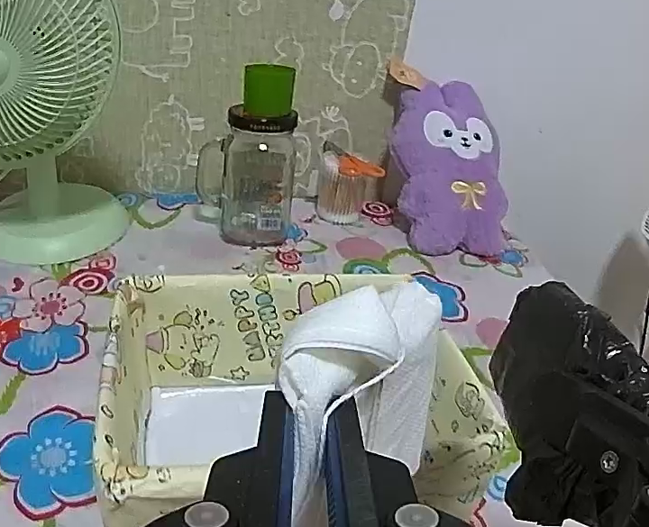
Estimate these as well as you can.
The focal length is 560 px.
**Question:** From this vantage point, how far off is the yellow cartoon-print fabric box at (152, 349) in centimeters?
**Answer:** Estimated at 34.9cm.

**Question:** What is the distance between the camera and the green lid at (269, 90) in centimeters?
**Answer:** Approximately 52.1cm.

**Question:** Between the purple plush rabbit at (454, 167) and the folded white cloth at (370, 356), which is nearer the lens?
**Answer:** the folded white cloth

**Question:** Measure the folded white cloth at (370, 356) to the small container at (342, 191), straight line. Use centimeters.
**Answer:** About 53.4cm apart.

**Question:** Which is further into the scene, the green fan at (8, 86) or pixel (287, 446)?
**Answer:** I think the green fan at (8, 86).

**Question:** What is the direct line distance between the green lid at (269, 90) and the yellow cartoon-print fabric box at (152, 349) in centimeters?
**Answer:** I'd say 28.9cm.

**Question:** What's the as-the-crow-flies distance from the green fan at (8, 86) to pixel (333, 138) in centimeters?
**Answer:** Around 41.5cm, point to point.

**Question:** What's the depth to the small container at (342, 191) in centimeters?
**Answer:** Its depth is about 64.2cm.

